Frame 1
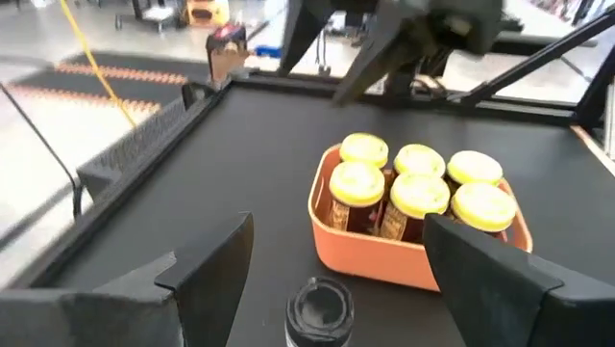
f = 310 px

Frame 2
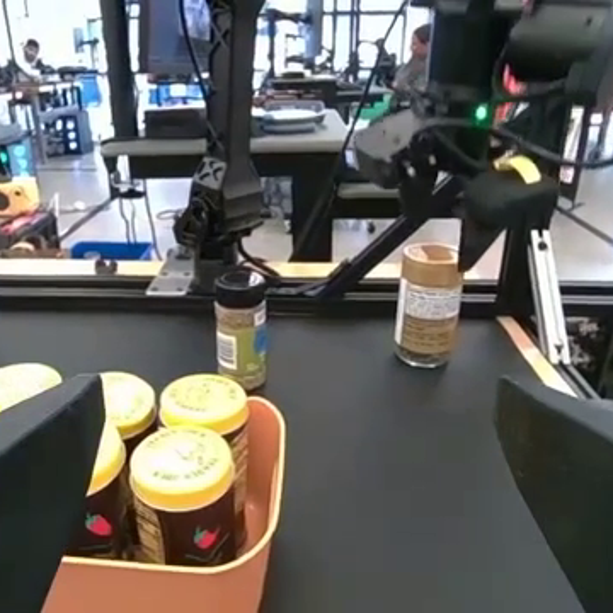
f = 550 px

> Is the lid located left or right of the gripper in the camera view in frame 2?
left
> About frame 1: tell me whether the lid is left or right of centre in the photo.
right
